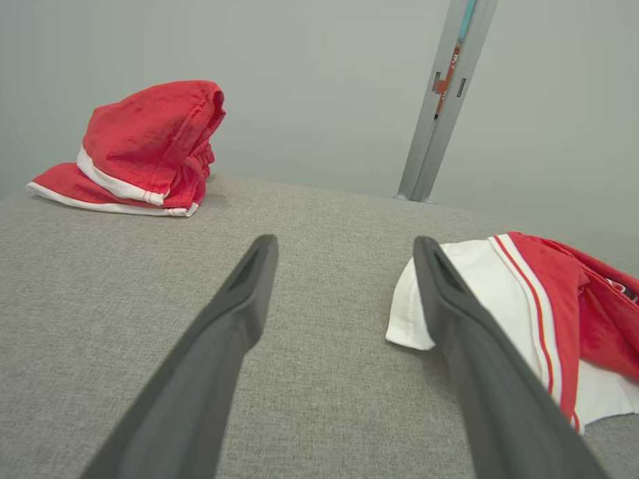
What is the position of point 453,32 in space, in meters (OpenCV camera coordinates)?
(0.241, -0.373, 0.586)

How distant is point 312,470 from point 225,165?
2.170ft

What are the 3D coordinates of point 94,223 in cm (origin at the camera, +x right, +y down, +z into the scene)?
(-20.3, -1.5, 31.4)

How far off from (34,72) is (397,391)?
84.5 cm

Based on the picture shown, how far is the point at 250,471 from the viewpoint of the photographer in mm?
170

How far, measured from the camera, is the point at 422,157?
718 millimetres

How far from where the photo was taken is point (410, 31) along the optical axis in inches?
23.14

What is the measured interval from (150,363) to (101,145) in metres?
0.226

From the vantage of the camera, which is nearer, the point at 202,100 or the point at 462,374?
the point at 462,374

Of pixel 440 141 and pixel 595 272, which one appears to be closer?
pixel 595 272

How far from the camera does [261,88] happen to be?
0.651 m

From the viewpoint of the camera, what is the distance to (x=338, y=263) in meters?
0.303

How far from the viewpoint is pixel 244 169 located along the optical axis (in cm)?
74.4

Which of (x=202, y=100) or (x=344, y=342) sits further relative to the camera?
(x=202, y=100)

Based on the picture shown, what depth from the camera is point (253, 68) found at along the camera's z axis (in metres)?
0.632

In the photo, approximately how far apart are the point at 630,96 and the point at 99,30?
102.2 cm

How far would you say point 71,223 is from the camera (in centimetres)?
31.2

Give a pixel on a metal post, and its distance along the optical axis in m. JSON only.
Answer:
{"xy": [447, 92], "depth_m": 0.644}
